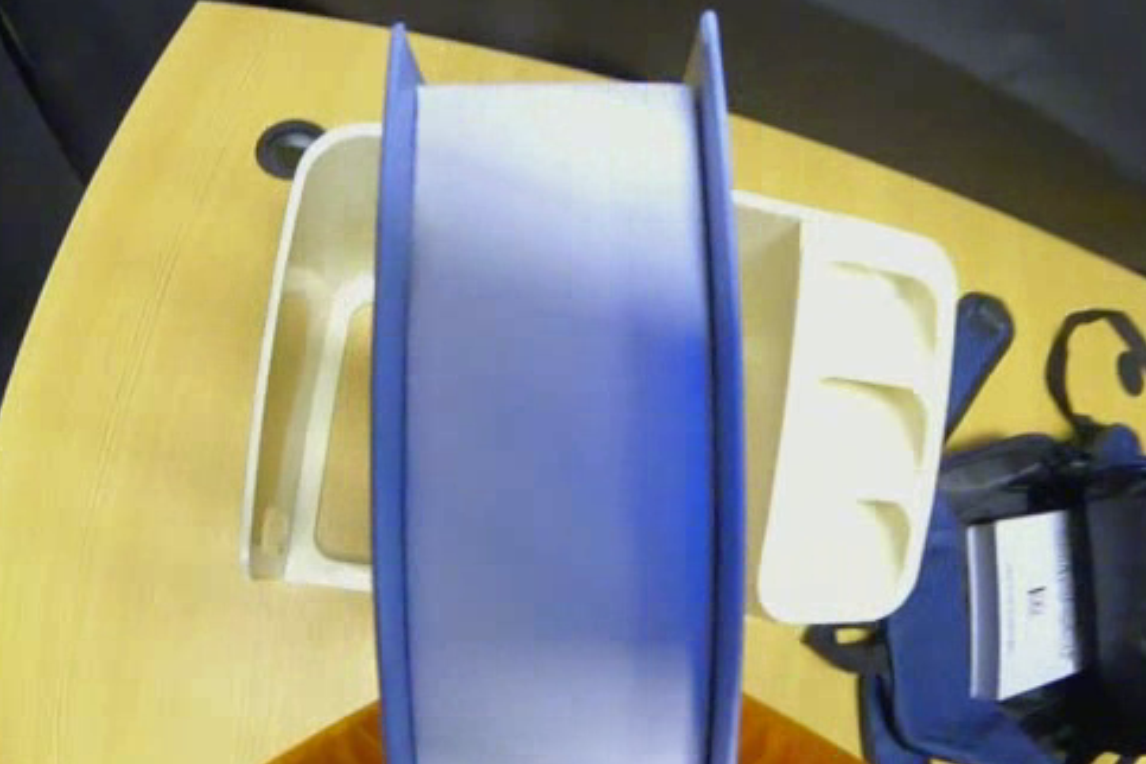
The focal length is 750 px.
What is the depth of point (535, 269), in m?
0.10
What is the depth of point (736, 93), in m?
0.59
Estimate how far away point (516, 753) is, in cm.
8.5
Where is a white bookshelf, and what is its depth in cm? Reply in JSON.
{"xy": [857, 428], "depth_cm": 38.3}
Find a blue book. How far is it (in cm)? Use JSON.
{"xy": [558, 570], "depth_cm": 9.1}
